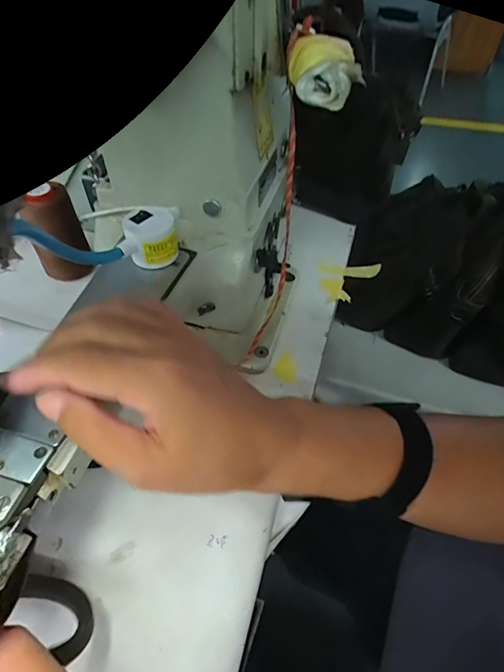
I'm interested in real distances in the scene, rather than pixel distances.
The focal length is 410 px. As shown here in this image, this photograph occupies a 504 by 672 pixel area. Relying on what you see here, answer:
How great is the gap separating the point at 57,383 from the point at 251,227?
7.81 inches

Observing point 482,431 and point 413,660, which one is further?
point 413,660

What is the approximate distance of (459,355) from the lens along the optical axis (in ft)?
2.10

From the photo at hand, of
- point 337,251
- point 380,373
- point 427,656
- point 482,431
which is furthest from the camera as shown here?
point 380,373

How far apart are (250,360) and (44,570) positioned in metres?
0.25

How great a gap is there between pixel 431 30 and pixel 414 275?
200.3cm

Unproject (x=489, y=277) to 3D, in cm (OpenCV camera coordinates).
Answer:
(31.1, -7.7, 53.7)

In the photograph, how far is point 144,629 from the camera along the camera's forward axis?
11.03 inches

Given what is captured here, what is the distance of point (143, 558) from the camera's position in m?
0.31

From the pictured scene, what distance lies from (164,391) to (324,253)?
1.347 feet

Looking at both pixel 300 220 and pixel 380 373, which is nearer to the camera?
pixel 300 220

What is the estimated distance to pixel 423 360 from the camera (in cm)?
68.8

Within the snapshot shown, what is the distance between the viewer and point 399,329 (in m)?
0.67

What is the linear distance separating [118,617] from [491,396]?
0.59m

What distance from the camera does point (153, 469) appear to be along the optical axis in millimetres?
197

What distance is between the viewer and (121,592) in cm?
29.4

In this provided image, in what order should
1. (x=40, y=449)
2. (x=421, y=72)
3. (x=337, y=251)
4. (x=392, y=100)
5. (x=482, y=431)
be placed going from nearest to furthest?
(x=40, y=449) < (x=482, y=431) < (x=392, y=100) < (x=337, y=251) < (x=421, y=72)

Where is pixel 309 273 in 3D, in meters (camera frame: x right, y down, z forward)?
(0.073, -0.080, 0.522)

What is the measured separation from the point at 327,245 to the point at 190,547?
40.7 cm

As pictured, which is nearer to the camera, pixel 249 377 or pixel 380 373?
pixel 249 377

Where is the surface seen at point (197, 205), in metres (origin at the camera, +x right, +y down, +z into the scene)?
(-0.043, -0.102, 0.320)

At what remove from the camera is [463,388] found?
65.4cm

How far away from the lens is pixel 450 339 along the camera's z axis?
0.62 m
